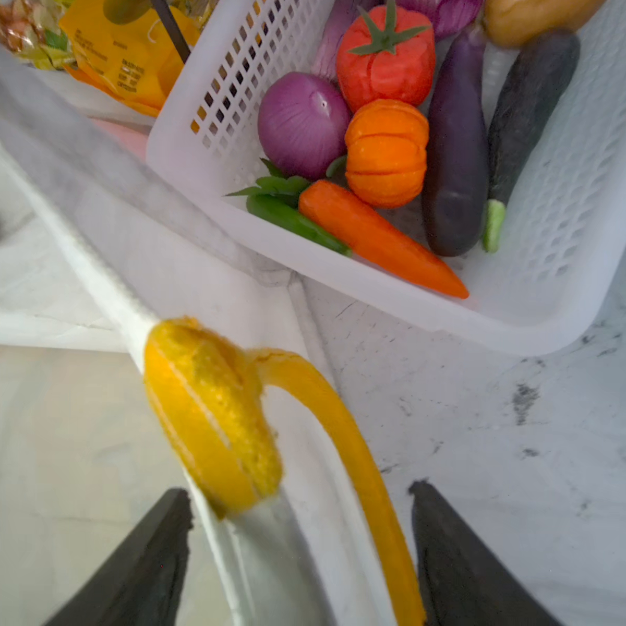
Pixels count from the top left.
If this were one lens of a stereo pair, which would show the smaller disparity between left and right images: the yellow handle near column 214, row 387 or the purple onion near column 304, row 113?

the purple onion

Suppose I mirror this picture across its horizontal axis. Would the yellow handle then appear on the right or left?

left

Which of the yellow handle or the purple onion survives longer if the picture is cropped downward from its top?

the yellow handle

